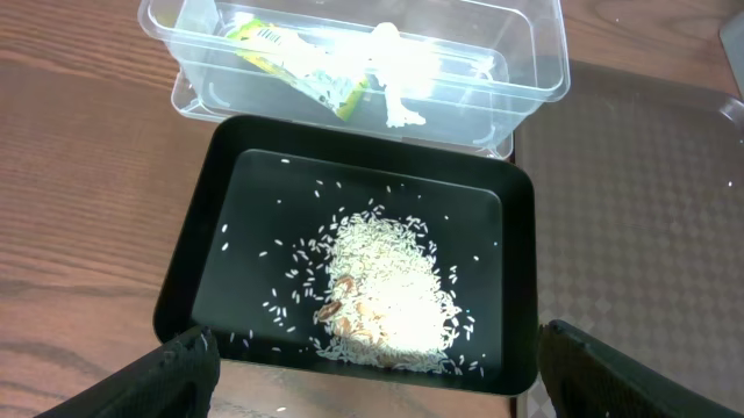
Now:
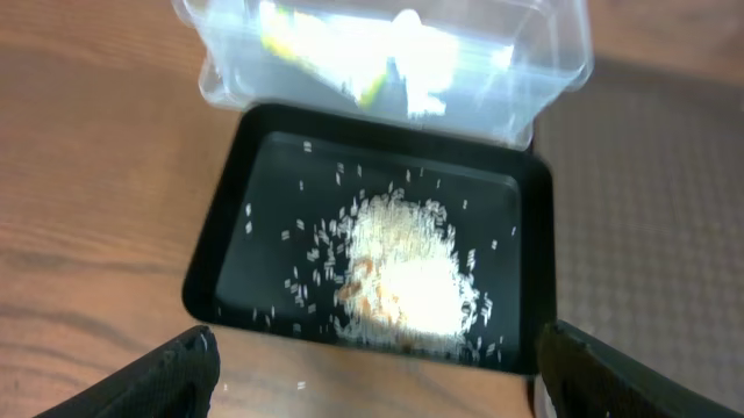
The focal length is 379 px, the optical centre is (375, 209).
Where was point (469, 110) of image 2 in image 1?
[450, 121]
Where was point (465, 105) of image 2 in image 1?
[446, 115]
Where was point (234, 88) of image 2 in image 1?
[208, 103]
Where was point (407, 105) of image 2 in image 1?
[387, 116]
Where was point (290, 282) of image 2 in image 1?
[268, 305]
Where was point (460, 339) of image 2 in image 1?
[443, 357]
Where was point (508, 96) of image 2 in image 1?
[489, 108]
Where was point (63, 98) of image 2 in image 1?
[25, 112]
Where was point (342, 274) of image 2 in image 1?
[322, 295]
